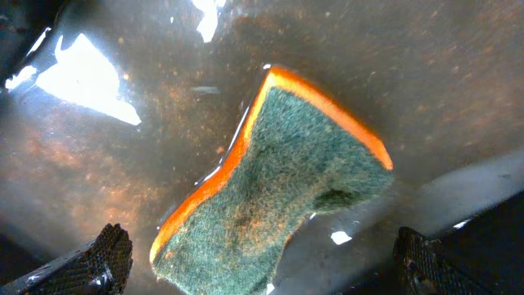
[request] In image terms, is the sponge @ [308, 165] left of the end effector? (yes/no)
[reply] No.
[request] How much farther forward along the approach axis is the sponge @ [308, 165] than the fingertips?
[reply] 2.7 cm along the approach axis.
